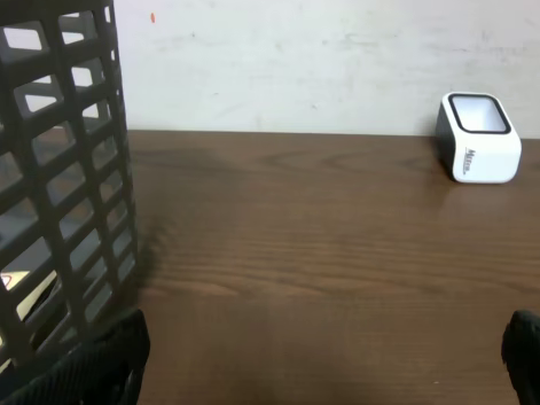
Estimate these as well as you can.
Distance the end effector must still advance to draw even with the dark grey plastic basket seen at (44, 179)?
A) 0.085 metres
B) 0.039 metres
A) 0.085 metres
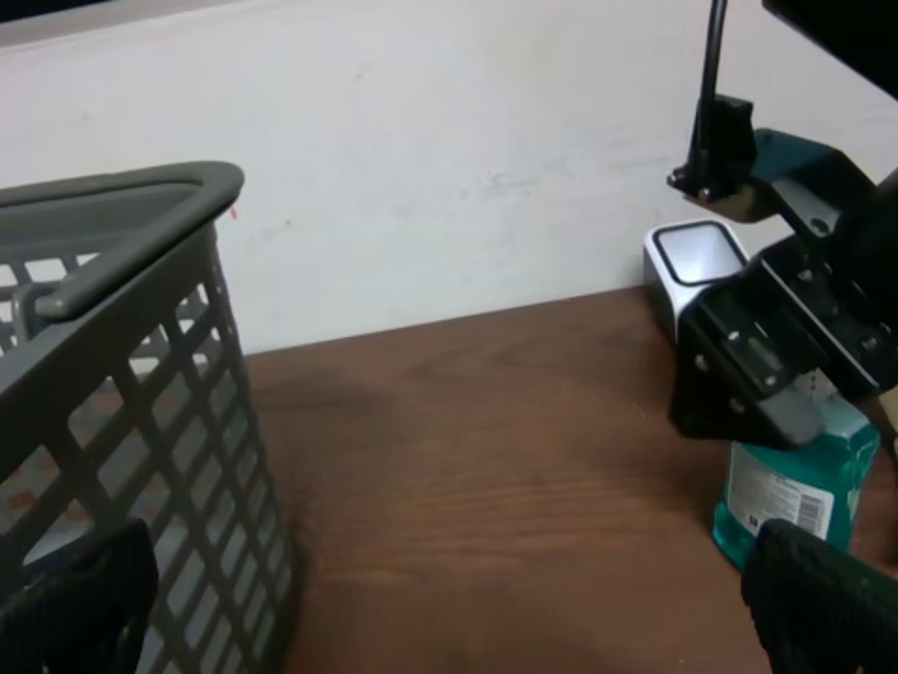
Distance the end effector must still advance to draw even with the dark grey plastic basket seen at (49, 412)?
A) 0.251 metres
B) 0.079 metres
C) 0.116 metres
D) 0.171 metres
B) 0.079 metres
